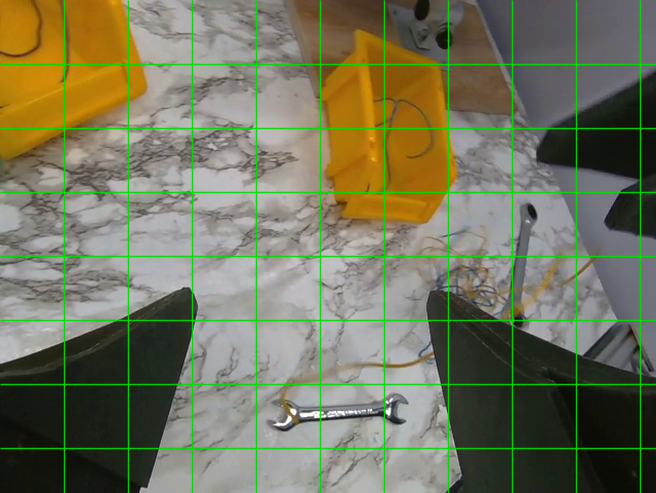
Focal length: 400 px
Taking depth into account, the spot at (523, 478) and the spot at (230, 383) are 275 mm apart.
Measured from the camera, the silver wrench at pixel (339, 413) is 365 mm away.
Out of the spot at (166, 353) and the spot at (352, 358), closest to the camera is the spot at (166, 353).
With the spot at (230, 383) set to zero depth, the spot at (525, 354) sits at -237 mm.
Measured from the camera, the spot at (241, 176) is 383 mm away.
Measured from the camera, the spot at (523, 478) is 83 mm away.
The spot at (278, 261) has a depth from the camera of 379 mm.
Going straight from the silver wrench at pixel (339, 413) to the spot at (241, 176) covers 238 mm.
